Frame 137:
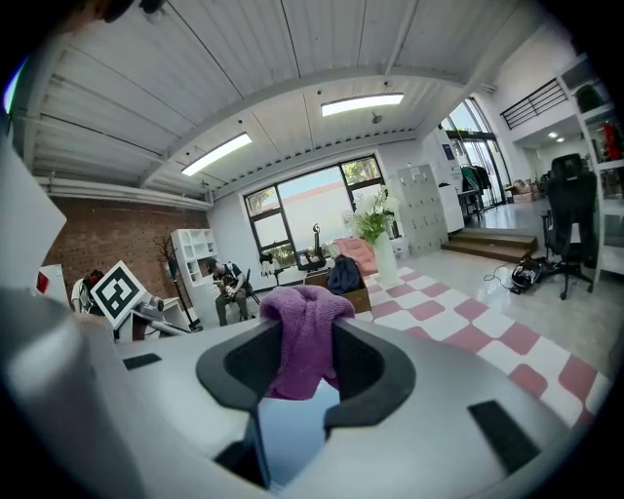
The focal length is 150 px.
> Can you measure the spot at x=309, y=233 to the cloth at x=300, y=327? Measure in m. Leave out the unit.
3.4
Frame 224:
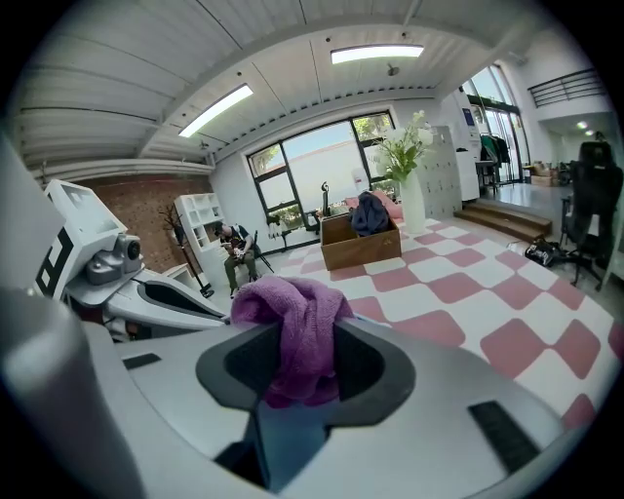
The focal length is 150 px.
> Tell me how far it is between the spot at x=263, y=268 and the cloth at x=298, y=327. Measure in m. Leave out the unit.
2.8
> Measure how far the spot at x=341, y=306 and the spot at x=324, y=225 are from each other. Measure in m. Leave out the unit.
0.4
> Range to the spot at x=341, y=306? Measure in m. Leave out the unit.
0.1
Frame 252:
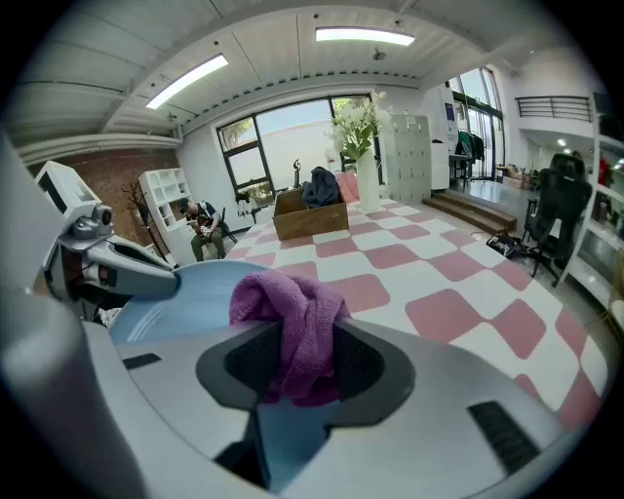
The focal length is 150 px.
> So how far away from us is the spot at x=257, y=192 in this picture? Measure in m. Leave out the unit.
3.2
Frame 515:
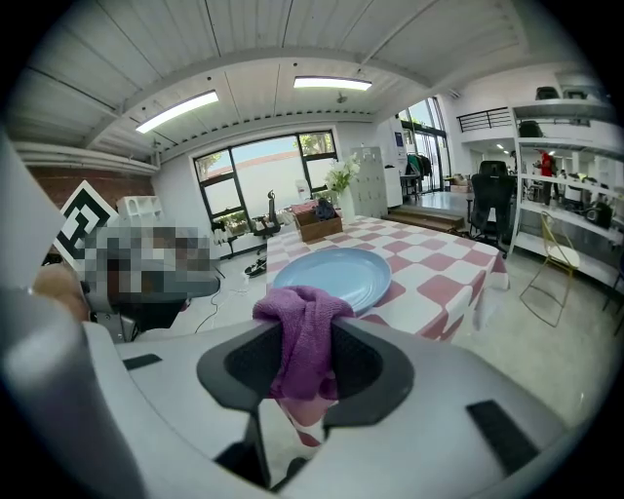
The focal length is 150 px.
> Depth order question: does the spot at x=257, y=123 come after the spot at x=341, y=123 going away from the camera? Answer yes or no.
no
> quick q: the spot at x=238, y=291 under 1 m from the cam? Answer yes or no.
no
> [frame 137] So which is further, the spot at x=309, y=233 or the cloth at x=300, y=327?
spot at x=309, y=233
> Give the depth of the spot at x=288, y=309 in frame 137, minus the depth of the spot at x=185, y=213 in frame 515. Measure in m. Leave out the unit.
-2.6
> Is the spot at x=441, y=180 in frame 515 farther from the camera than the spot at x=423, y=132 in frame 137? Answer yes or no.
yes
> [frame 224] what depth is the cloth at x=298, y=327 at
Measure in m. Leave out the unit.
0.1
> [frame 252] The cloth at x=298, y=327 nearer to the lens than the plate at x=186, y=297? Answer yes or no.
yes
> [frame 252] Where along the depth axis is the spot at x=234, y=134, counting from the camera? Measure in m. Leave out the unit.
2.6
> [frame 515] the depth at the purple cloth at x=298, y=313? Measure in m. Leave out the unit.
0.1
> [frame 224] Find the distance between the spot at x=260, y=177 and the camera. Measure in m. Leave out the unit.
3.3
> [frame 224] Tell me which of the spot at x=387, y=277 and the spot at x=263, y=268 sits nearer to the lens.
spot at x=387, y=277
